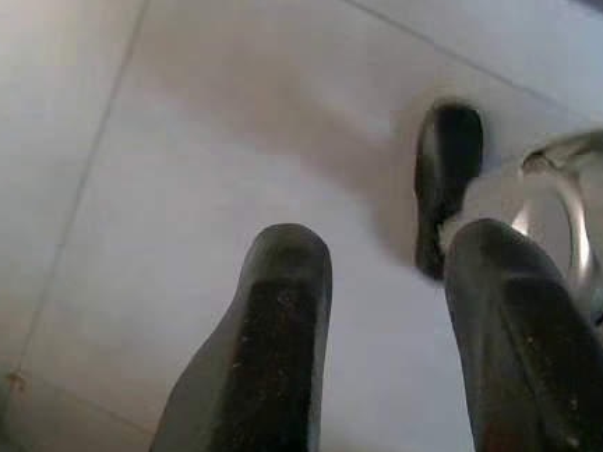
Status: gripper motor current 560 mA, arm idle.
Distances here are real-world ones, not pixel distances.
Estimate the distance that separates the spot at pixel (342, 222) and the spot at pixel (574, 151).
That's roughly 38.1 cm.
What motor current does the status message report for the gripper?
The gripper motor current is 560 mA.
For this image, determine the depth of the pale tiled floor at (81, 84).
61.8 cm or so.
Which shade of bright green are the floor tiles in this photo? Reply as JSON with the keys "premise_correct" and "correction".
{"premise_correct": false, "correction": "The floor tiles are pale whitish-grey, not bright green."}
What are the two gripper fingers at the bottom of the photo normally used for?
Grasping and holding objects
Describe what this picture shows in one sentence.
Two dark gripper fingers reach over a pale tiled surface, with a shiny metallic object and a black elongated part at the right.
Checking: how far is the pale tiled floor at (81, 84) from the spot at pixel (97, 268)?
I get 20.7 cm.
